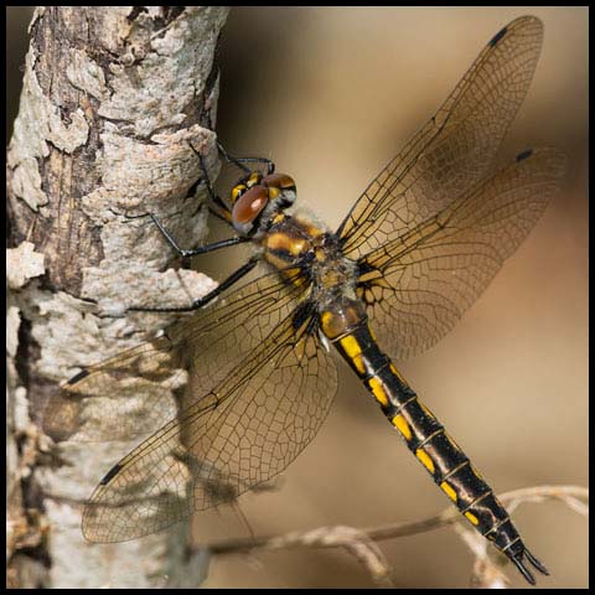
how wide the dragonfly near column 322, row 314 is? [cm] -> About 5.5cm
